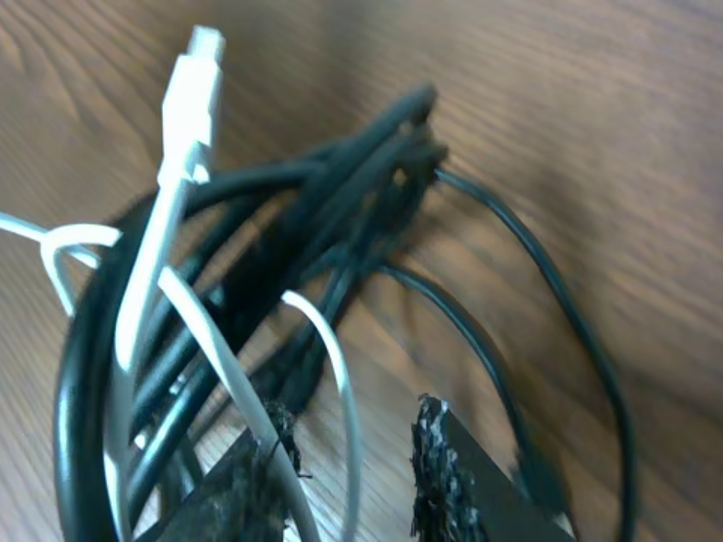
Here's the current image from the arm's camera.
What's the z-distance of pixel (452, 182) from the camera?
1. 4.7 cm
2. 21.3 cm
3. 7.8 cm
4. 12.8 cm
2
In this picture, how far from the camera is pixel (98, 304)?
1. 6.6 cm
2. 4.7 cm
1
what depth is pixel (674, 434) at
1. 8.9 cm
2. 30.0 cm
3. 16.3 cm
3
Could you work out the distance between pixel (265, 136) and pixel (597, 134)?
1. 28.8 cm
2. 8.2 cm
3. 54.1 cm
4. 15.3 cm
4
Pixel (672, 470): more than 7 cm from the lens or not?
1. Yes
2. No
1
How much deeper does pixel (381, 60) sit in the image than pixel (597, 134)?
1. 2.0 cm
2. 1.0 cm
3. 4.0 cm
3
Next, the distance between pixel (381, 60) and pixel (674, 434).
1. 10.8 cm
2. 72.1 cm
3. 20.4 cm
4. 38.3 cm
3
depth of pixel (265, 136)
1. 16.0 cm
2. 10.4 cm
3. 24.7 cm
3
